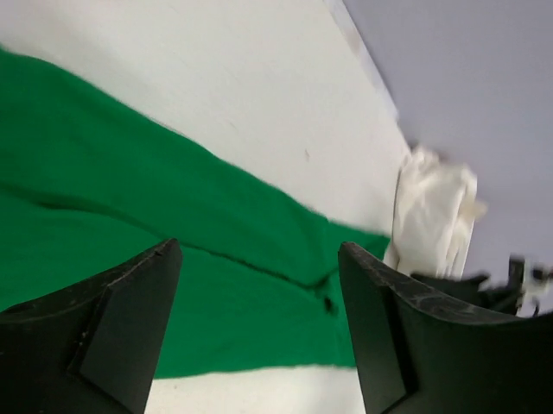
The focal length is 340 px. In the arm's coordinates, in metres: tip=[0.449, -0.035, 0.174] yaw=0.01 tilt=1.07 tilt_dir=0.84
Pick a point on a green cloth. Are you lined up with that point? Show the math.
Green cloth: at (100, 183)
Where the gripper would land if lowered vertically: (103, 210)
Gap right in the picture ~ -0.001 m
Gap up in the picture ~ 0.020 m
Picture right, in the arm's axes = (cos(yaw), sin(yaw)) = (cos(0.01), sin(0.01)) = (1.000, 0.010)
Picture up, in the arm's axes = (-sin(yaw), cos(yaw)) = (-0.010, 1.000)
Move = gap right * picture right + gap up * picture up = -0.001 * (1.000, 0.010) + 0.020 * (-0.010, 1.000) = (-0.001, 0.020) m
Target = tip + move = (0.449, -0.035) + (-0.001, 0.020) = (0.448, -0.015) m
Distance to move = sqrt((-0.001)**2 + 0.020**2) = 0.02002 m
Lined up (within 0.02 m)? 0.02002 >= 0.02, so no
